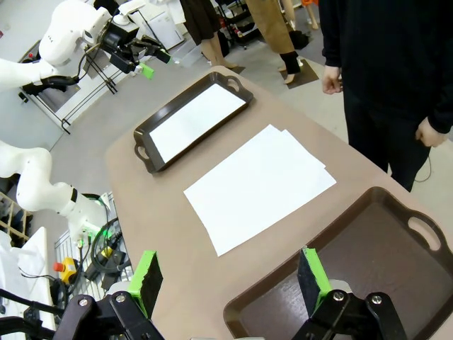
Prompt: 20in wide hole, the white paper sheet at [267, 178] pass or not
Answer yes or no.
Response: yes

